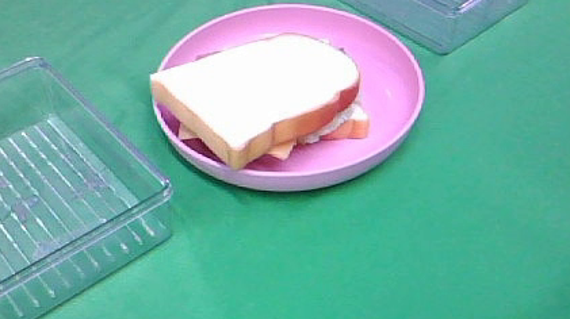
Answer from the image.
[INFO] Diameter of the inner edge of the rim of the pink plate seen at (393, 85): 7.7 inches
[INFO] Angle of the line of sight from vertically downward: 46 deg
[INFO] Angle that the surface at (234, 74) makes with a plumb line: 84 deg
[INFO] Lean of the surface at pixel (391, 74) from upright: 54 deg
